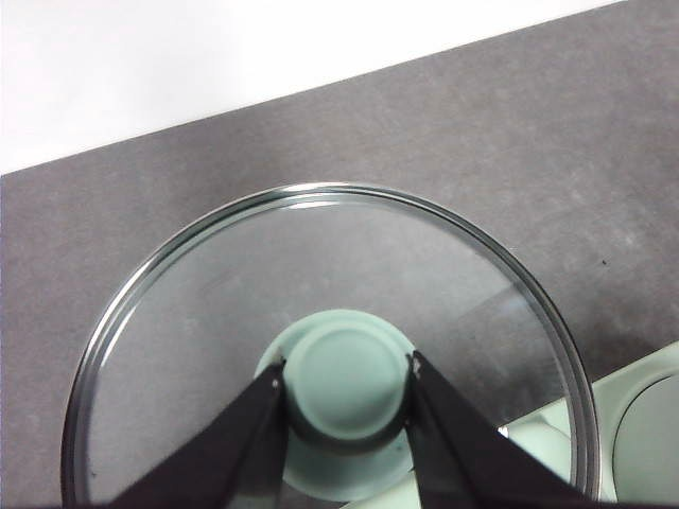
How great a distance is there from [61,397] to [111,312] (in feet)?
0.908

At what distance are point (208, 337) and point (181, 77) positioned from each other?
0.234m

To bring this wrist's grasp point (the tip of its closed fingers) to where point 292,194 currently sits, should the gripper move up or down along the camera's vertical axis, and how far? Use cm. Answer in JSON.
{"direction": "up", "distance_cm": 5.1}

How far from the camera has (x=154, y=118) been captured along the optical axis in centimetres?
46.2

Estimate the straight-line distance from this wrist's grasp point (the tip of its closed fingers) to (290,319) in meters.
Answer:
0.279

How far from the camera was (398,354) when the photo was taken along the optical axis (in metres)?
0.109

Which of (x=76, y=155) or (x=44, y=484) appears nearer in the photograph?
(x=44, y=484)

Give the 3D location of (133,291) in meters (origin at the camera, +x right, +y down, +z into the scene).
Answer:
(-0.067, 0.011, 0.150)

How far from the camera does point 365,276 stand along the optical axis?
0.416 metres

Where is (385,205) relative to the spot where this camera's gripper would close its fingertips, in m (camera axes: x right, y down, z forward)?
(0.013, -0.047, 0.049)

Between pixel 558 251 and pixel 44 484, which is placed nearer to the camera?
pixel 44 484

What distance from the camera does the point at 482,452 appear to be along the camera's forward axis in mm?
77

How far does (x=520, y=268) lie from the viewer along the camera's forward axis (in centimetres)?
16.2

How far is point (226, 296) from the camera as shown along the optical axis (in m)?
0.394

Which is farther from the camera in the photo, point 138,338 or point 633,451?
point 138,338

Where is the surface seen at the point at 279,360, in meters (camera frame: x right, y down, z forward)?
(-0.016, 0.025, 0.116)

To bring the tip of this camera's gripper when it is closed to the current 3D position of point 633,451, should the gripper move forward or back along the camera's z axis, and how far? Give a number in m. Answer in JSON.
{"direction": "forward", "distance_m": 0.179}

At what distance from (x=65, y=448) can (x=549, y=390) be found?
0.354 metres

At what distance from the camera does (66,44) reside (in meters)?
0.364

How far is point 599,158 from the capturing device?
498 mm

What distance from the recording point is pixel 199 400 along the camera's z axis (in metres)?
0.373

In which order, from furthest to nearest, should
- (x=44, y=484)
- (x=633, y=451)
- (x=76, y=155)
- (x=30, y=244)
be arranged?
(x=76, y=155) > (x=30, y=244) > (x=44, y=484) > (x=633, y=451)

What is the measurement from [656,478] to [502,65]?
43.9 centimetres

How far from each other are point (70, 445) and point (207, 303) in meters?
0.266

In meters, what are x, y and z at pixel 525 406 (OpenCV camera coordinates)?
(0.141, 0.120, 0.383)

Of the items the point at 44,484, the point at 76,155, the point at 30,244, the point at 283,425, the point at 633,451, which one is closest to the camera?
the point at 283,425

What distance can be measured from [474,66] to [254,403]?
536 mm
